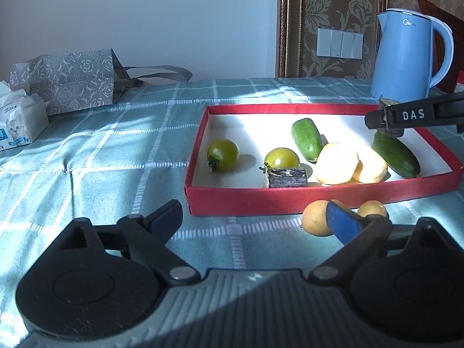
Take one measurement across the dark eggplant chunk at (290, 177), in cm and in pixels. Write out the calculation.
Real size ≈ 3.4 cm
Endpoints: (267, 177), (307, 177)
Apparent size = 307 - 267 = 40 px
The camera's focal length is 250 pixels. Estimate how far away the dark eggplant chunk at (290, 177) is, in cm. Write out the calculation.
Depth = focal length · real size / apparent size = 250 · 3.4 / 40 = 21.2 cm
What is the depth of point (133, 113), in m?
0.409
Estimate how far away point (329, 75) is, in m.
0.751
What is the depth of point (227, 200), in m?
0.192
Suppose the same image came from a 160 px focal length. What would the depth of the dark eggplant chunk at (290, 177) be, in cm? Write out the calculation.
Depth = focal length · real size / apparent size = 160 · 3.4 / 40 = 13.6 cm
